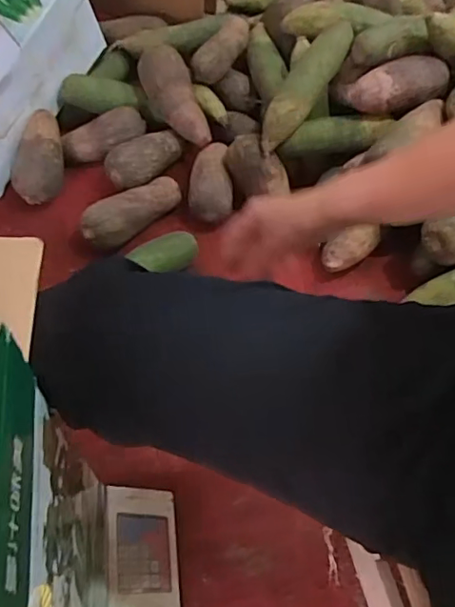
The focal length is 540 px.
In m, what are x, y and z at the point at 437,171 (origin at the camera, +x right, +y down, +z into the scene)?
(0.163, -0.102, 0.430)

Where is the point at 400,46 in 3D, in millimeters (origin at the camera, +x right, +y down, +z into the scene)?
(249, -371, 803)

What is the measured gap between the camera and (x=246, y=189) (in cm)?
85.0

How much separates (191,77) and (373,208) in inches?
22.85

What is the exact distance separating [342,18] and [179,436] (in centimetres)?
74.2

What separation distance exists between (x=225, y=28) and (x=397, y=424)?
811 mm

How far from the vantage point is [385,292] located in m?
0.821

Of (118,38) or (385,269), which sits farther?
(118,38)

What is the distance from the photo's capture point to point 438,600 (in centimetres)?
36.4

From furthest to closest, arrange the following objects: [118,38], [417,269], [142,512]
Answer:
[118,38] > [417,269] > [142,512]

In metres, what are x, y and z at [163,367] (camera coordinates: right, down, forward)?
(-0.044, 0.044, 0.370)

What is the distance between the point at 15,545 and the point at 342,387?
0.223 metres

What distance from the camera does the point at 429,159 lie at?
43.3 cm

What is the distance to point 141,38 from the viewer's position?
0.987 m

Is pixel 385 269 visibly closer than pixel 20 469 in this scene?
No

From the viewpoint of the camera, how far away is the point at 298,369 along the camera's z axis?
37.5 centimetres

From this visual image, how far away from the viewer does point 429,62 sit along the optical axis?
816mm

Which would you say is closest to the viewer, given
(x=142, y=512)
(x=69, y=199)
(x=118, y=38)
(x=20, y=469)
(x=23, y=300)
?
(x=20, y=469)

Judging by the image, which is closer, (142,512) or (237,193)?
(142,512)

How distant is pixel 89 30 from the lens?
943 millimetres

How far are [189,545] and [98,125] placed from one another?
2.120 ft

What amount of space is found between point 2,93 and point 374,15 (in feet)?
1.910

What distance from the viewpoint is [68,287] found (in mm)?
363
